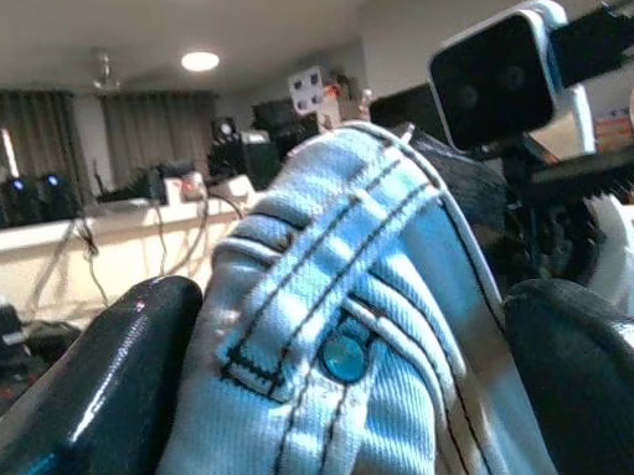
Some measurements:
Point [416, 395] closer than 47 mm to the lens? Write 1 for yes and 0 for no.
0

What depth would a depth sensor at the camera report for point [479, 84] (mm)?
183

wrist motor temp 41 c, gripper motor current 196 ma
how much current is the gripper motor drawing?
the gripper motor is drawing 196 ma.

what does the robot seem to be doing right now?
it seems to be handling a piece of clothing, maybe to fold or move it.

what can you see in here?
blue denim, black gripper fingers, curtains, ceiling light, ceiling fan, cables, robot equipment

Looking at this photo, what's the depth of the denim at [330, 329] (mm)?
80

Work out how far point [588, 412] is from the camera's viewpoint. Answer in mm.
72

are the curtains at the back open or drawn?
they look mostly drawn, with a bright gap at the far left.

